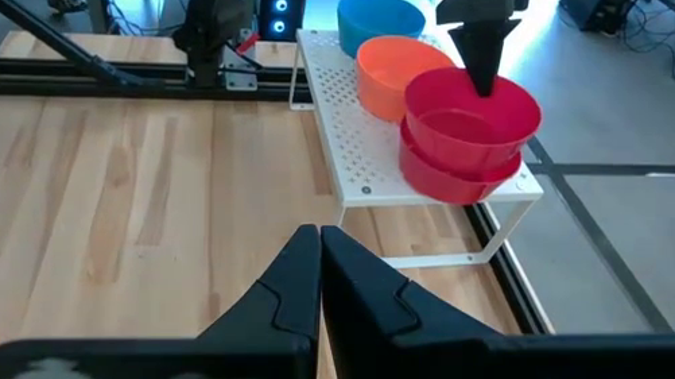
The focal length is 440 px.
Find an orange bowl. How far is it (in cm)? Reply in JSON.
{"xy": [395, 57], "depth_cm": 53.3}
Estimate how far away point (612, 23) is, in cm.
303.8
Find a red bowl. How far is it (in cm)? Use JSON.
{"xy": [470, 128], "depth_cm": 44.0}
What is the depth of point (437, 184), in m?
0.402
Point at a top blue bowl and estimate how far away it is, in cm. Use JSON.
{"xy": [375, 15], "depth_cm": 62.0}
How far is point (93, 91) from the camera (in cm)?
68.6
